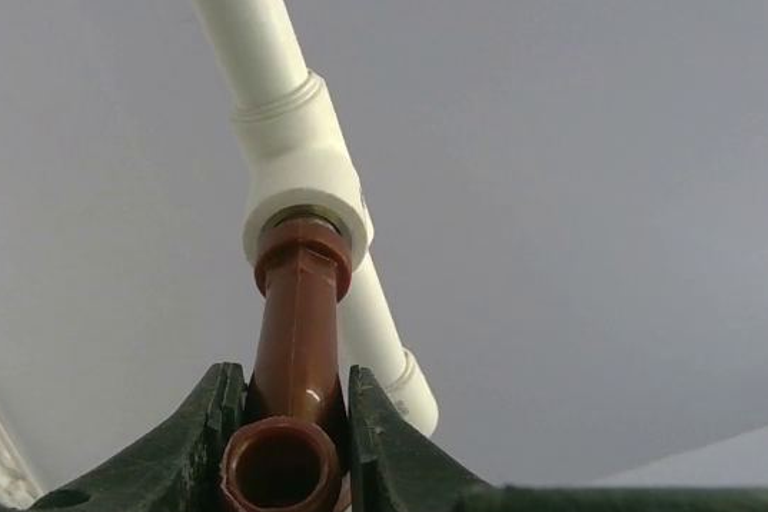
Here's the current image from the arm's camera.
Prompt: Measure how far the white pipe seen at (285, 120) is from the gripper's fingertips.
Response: 83 millimeters.

